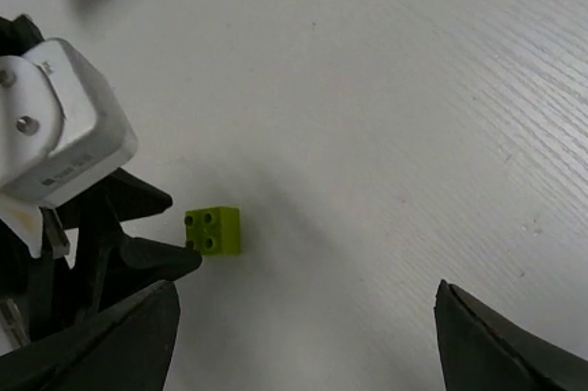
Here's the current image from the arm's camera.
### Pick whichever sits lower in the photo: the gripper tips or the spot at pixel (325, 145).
the gripper tips

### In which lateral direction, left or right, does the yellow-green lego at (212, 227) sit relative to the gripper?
left

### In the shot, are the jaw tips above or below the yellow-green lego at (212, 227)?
below

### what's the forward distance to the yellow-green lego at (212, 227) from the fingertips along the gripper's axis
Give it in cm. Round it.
14

